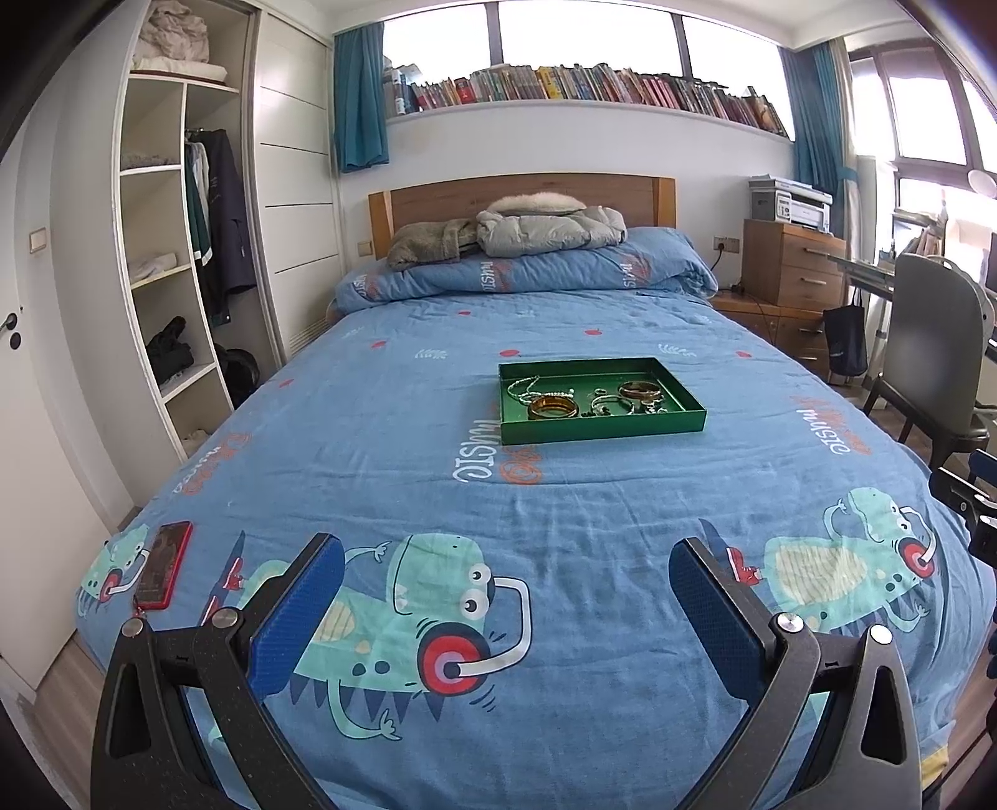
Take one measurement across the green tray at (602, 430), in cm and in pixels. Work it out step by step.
Actual size ≈ 31.3 cm
Edge pixels: (499, 404), (689, 392)
Apparent size = √((689 - 499)² + (404 - 392)²) = 190 px
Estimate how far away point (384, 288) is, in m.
1.397
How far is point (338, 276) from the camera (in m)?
1.819
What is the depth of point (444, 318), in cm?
114.9
